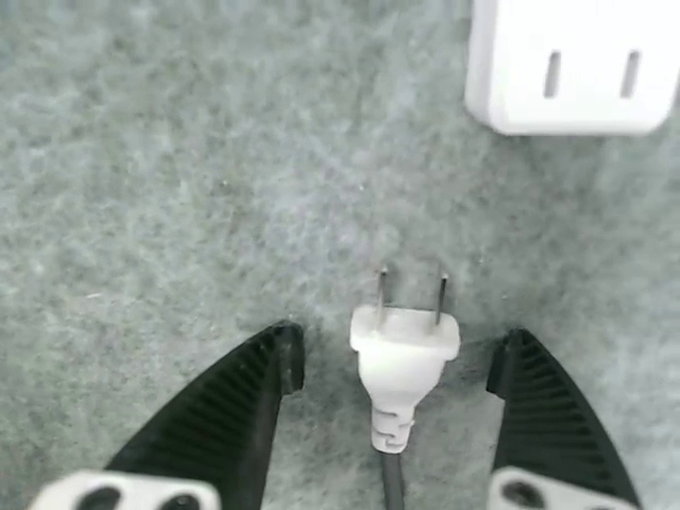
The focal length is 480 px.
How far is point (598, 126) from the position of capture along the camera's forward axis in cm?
7.6

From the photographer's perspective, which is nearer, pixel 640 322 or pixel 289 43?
pixel 289 43

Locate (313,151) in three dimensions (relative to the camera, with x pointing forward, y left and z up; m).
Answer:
(0.096, 0.007, 0.021)

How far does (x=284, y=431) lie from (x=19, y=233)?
0.078 meters

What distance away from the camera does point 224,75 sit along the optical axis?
89 millimetres

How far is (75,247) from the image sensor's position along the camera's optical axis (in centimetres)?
10.4

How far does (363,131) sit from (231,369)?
0.183 feet

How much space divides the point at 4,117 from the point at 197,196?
3.8 centimetres

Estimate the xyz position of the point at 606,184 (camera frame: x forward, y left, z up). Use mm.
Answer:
(100, -53, 15)

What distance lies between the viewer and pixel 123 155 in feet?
0.313

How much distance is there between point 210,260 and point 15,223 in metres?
0.041

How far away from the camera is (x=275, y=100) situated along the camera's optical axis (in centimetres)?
9.1

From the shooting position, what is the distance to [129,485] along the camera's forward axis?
72mm

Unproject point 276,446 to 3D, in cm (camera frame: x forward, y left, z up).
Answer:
(13.0, 2.0, -5.2)

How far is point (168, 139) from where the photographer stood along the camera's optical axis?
9.4cm

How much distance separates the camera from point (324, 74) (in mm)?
90

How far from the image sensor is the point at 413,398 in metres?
0.116

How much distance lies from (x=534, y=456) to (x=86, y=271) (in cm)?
9.8

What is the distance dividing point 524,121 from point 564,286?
0.050m

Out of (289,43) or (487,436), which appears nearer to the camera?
(289,43)

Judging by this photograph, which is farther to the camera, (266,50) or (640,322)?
(640,322)
